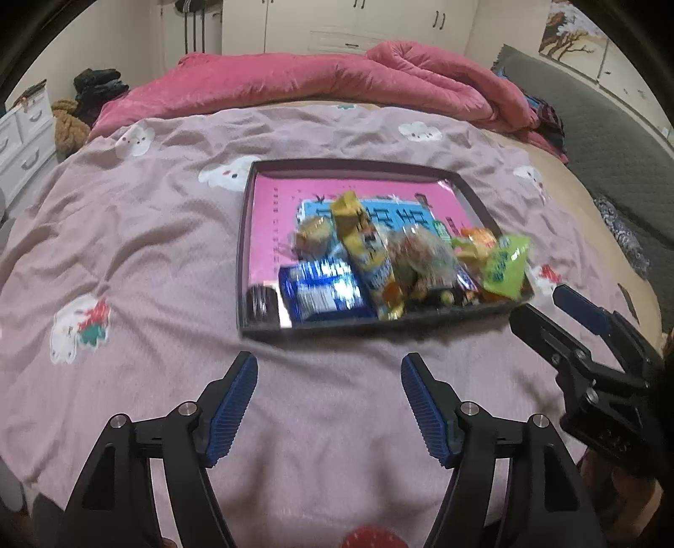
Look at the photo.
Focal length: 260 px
How far is the bed at (148, 236) from where the picture was taken? 22.7 cm.
Find any snacks and give the pixel. (379, 270)
what is distance of point (375, 410) to the camera 18.0 cm.
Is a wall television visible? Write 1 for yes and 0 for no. 0
